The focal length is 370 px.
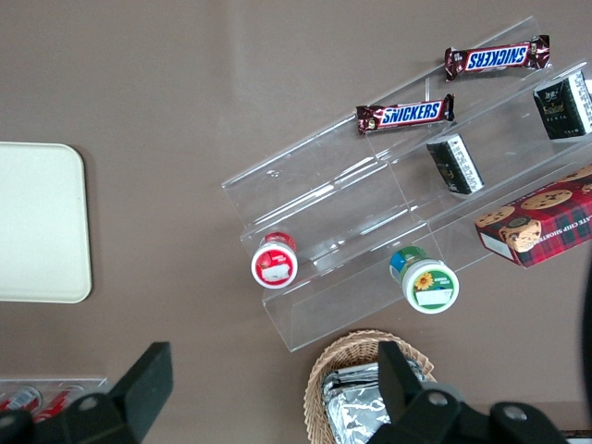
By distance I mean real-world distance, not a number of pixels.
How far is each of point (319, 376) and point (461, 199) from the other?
353 millimetres

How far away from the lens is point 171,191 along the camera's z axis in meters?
0.565

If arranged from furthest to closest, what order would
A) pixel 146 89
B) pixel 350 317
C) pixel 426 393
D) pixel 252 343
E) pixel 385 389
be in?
pixel 252 343
pixel 146 89
pixel 350 317
pixel 385 389
pixel 426 393

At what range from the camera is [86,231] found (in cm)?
57.5

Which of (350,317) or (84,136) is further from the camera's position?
(84,136)

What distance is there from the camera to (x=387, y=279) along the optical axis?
496mm

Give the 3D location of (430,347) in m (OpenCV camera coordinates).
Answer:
(0.214, 0.213, 0.612)

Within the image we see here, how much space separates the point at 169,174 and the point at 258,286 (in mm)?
223

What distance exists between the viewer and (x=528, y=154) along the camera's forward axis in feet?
1.807

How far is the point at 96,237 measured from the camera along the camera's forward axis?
57.8 centimetres

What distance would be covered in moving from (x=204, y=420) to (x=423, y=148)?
0.573 meters

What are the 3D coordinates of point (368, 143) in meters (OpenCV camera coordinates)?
(0.101, -0.114, 0.552)

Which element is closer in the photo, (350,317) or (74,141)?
(350,317)

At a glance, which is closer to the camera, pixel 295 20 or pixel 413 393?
pixel 413 393

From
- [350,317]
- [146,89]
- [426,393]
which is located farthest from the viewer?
[146,89]

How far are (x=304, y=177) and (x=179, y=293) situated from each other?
0.904 feet

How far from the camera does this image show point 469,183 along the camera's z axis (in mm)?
445

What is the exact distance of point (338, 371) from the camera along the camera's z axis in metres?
0.568

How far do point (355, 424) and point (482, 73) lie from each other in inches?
21.02

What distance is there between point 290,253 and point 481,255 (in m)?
0.248

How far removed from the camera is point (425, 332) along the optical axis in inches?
23.87

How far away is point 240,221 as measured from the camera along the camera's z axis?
1.886 ft

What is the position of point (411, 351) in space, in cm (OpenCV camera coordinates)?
(17.7, 21.5, 59.5)
